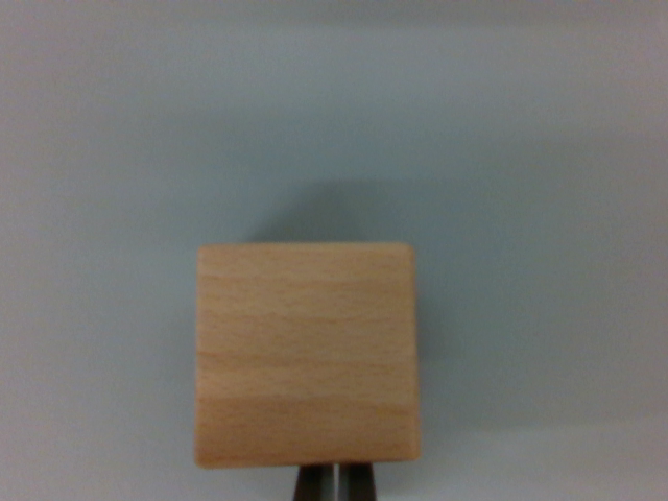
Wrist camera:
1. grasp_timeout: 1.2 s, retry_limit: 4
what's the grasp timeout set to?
1.2 s
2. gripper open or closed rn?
It looks nearly closed, with only a narrow gap between the dark tips.
3. Distance of the wooden cube @ column 307, row 355 from the lens? No need to be exact. Reply in plain English.
It's 11 centimetres away.
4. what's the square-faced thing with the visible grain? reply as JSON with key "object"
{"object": "wooden block"}
5. whats closer to the camera the spot at column 495, row 294 or the spot at column 289, row 427
Reply in plain English.
The spot at column 289, row 427 is closest.
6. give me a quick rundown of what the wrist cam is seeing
A light wooden block with a square face and visible grain sits in front of a plain pale grey surface. Dark gripper tips show at the bottom edge, right by the block. Nothing else is in view.
